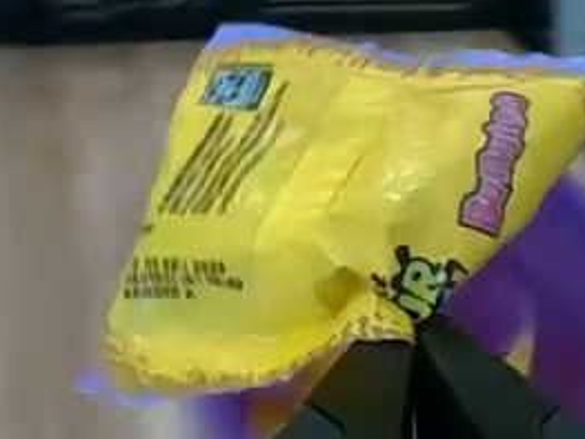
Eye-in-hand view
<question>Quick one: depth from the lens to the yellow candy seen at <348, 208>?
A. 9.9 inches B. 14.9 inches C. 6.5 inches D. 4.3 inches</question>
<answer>D</answer>
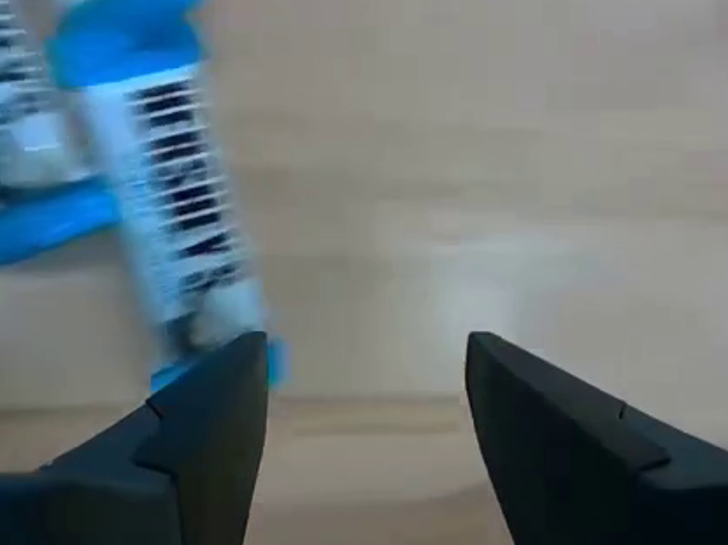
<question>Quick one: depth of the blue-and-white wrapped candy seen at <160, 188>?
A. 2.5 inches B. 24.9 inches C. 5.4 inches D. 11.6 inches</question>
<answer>C</answer>
